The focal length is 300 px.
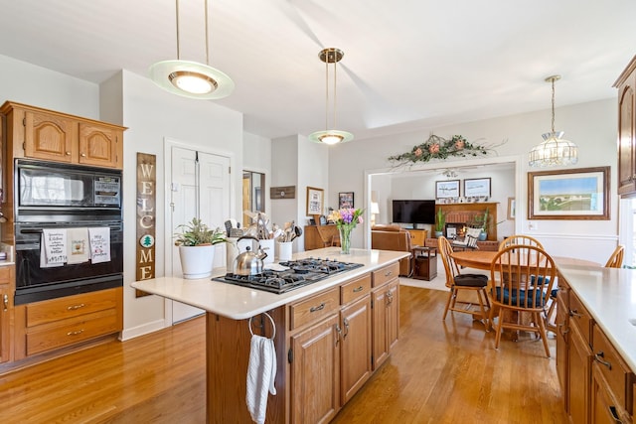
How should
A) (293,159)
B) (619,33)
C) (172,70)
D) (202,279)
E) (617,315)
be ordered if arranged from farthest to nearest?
(293,159) → (619,33) → (202,279) → (172,70) → (617,315)

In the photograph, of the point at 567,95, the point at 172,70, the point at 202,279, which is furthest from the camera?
the point at 567,95

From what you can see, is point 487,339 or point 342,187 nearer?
point 487,339

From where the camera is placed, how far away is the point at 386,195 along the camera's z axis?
1009 centimetres

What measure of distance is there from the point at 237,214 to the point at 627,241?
493 cm

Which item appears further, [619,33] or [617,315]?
[619,33]

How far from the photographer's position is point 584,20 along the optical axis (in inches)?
86.0

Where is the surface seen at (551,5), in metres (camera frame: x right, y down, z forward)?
(1.60, -1.42, 2.03)

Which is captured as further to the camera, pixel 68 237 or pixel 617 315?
pixel 68 237

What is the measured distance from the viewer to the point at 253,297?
4.43 ft

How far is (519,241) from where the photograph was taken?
14.6 feet

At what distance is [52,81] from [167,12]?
177 centimetres

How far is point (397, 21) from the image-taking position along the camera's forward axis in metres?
2.22

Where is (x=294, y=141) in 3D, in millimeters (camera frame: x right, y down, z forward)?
(-423, -1277, 5359)

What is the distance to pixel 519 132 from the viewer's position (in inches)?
166

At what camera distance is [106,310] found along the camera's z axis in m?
2.79

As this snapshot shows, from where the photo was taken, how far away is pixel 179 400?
6.53 feet

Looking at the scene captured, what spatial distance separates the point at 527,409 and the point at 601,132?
12.0ft

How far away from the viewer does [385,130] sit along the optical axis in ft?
16.7

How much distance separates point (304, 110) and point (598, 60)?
3.13 meters

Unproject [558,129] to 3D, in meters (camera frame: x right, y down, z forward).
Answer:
(3.21, -1.10, 3.94)

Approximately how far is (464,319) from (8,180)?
4.60m

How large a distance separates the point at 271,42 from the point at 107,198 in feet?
6.80
